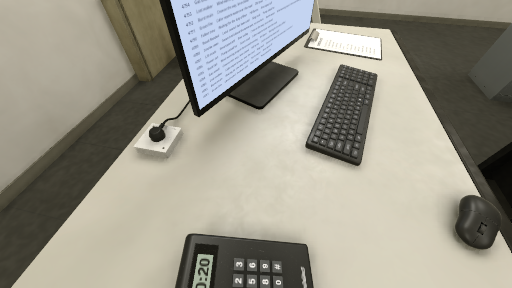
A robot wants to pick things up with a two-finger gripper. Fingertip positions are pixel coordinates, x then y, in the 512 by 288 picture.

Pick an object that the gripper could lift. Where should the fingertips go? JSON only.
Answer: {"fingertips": [[448, 211], [499, 237]]}

